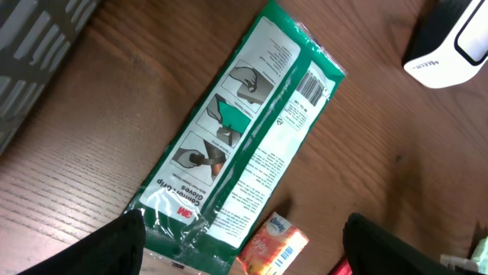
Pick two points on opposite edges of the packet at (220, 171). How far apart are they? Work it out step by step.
Real size ≈ 30.1 cm
Edge pixels: (166, 256), (308, 35)
Apparent size = √((308 − 166)² + (256 − 35)²) = 263 px
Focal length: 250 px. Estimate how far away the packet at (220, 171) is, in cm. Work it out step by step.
Distance = focal length × real size ÷ apparent size = 250 × 30.1 ÷ 263 = 28.6 cm
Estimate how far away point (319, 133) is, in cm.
33.4
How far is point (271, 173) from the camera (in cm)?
29.7
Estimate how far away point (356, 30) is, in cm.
34.5
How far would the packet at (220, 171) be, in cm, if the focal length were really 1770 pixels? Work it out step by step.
Distance = focal length × real size ÷ apparent size = 1770 × 30.1 ÷ 263 = 202.6 cm
